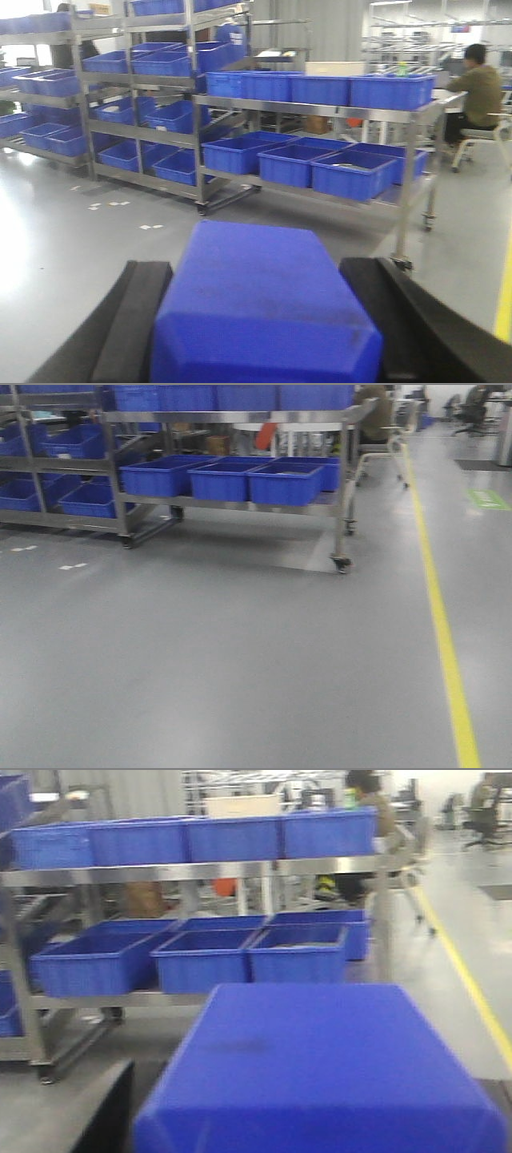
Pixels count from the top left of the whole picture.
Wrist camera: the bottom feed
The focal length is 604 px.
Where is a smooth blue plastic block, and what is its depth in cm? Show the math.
Pixel: (316, 1132)
Endpoints: (134, 1143), (505, 1143)
Size in the image = 505 − 134 = 371 px
True size ≈ 4.2 cm
Depth = focal length × true size ÷ size in the image = 604 × 4.2 ÷ 371 = 6.8 cm
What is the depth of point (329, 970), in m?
2.158
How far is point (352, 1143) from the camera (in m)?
0.068
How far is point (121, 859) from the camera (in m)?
2.234
